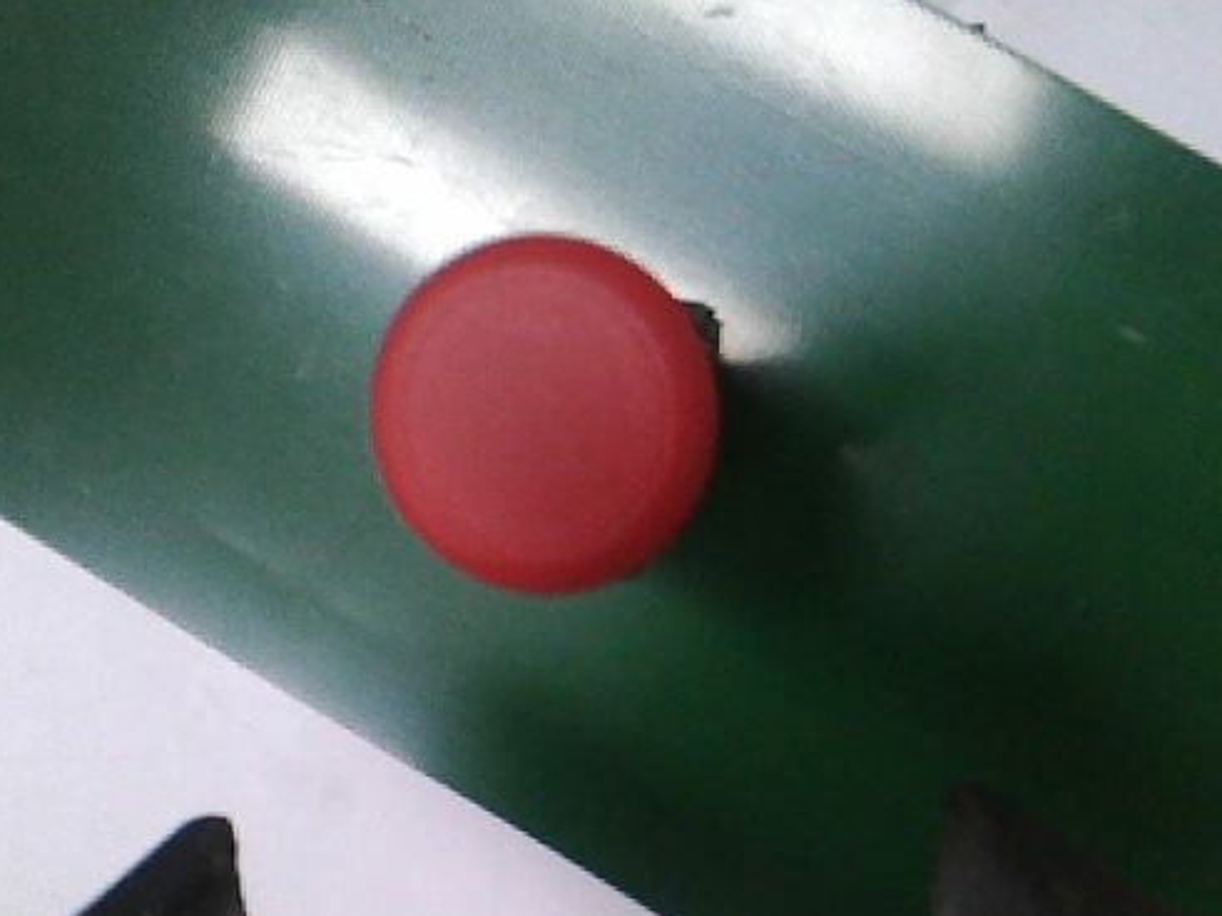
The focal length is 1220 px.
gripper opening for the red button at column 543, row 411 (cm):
3.1
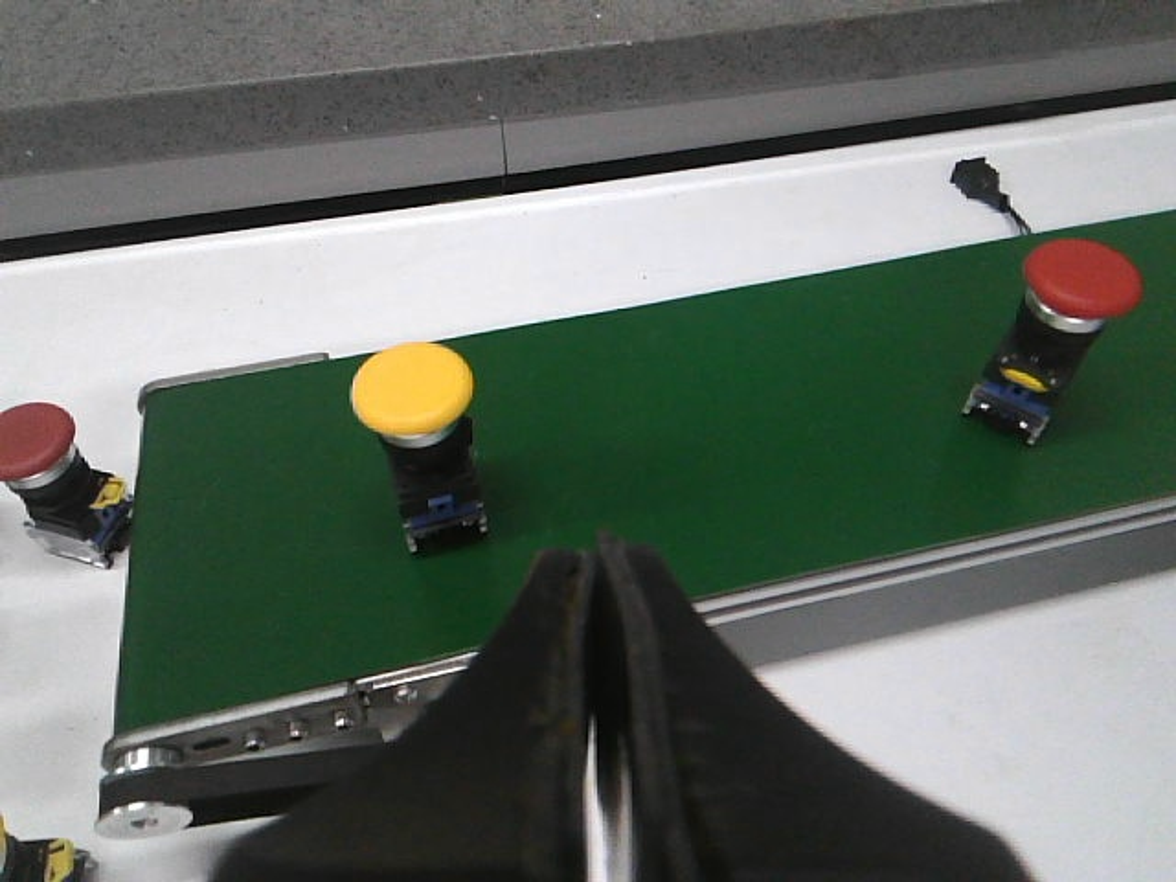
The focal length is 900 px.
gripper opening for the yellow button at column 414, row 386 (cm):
3.7
